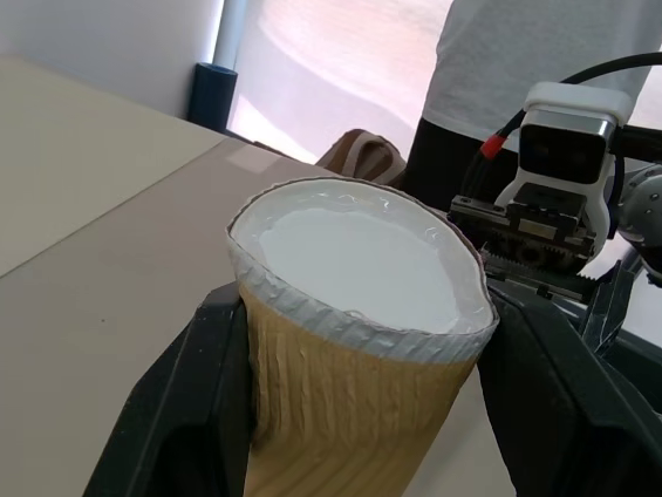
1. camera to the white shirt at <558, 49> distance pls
85.9 cm
